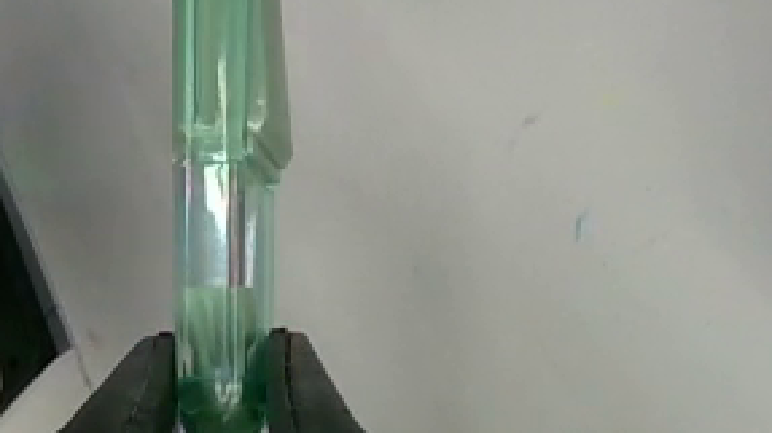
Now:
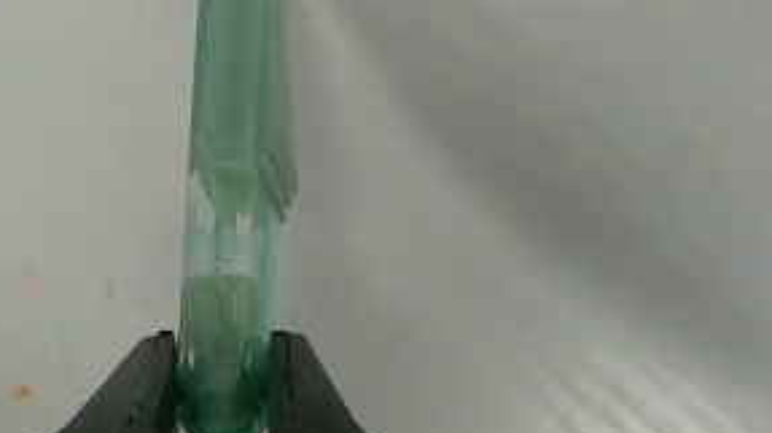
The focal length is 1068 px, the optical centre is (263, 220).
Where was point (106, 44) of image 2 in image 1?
[531, 288]
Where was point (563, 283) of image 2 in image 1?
out of view
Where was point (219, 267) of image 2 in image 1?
moved
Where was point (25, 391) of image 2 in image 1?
out of view
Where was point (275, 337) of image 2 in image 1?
on the gripper
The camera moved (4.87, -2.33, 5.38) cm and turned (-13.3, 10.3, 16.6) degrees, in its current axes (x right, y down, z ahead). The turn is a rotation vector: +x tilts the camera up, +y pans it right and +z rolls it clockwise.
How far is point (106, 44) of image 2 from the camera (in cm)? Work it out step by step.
Same point in image 1: (531, 288)
Lens distortion: small
Corrected for the turn = (531, 288) rotated by (13.3, -10.3, -16.6) degrees = (311, -9)
Shift in x = 311 - 106 = 205 px
Pixels from centre = 311 - 263 = 48 px
Depth = (focal length · move right - pixels from centre · move ahead) / shift = (1068 · 4.87 - 48 · 5.38) / 205 = (5201.16 - 258.24) / 205 = 4942.92 / 205 = 24.1 cm
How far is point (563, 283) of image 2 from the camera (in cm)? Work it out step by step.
Same point in image 1: out of view, so can't triangulate
Depth by eye ≈ 19.2 cm
